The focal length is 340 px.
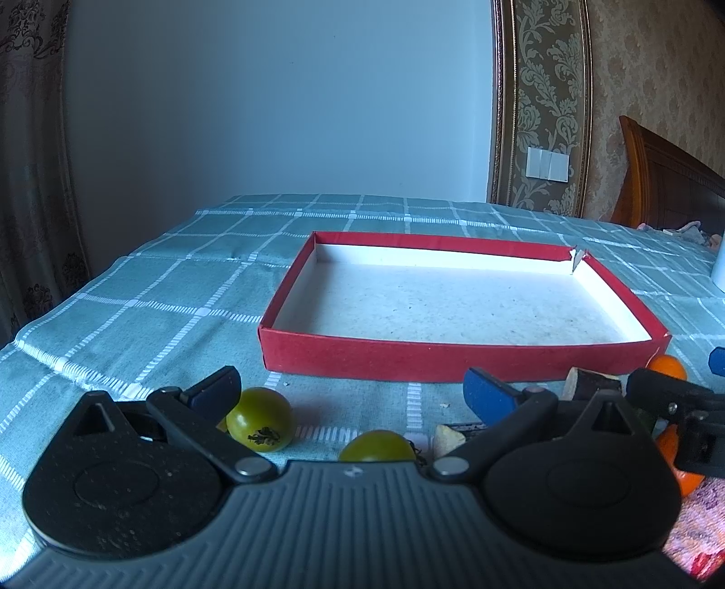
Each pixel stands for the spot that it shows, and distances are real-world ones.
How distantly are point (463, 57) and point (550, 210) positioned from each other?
1.765 feet

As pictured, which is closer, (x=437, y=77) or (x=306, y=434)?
(x=306, y=434)

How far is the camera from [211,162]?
80.1cm

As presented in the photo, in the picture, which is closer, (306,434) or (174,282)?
(306,434)

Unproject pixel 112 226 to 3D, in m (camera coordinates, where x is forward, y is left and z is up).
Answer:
(0.810, 0.716, 0.183)

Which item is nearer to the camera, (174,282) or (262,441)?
(262,441)

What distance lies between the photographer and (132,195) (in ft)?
2.593

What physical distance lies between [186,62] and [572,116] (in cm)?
113.3

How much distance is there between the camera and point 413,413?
7.24 inches

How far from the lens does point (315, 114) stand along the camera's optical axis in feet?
2.587

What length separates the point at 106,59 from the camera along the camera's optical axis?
23.25 inches

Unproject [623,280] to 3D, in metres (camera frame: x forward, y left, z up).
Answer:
(0.353, -0.370, 0.011)

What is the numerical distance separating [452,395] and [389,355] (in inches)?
1.94

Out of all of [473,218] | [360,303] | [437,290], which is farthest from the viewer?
[473,218]

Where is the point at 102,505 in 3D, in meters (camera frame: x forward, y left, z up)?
(0.039, 0.046, -0.040)

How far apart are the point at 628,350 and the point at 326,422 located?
214 millimetres

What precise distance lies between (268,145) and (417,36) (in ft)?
1.658

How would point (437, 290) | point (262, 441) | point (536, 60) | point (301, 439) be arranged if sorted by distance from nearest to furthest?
point (262, 441)
point (301, 439)
point (437, 290)
point (536, 60)

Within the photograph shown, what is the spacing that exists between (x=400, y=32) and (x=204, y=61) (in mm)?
524

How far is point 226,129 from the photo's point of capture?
2.529 ft

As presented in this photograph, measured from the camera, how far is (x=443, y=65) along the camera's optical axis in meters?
0.756

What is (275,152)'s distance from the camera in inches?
32.18

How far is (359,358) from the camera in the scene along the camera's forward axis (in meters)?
0.196
